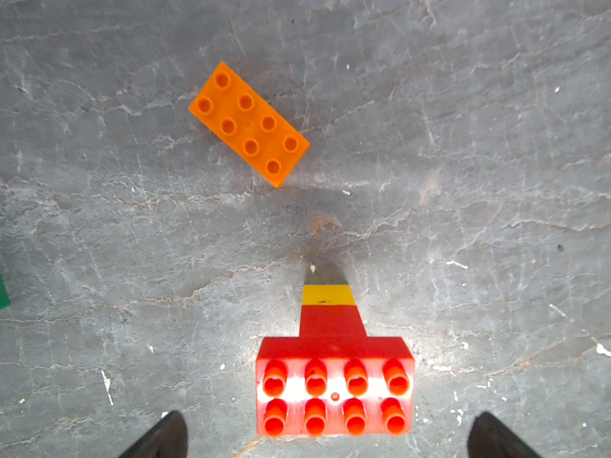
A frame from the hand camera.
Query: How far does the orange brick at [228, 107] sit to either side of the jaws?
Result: 6cm to the left.
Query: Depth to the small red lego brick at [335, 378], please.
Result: Approx. 13cm.
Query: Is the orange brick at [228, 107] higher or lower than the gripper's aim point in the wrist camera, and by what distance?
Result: 7cm up.
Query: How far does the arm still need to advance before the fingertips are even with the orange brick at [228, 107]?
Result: Approx. 13cm.
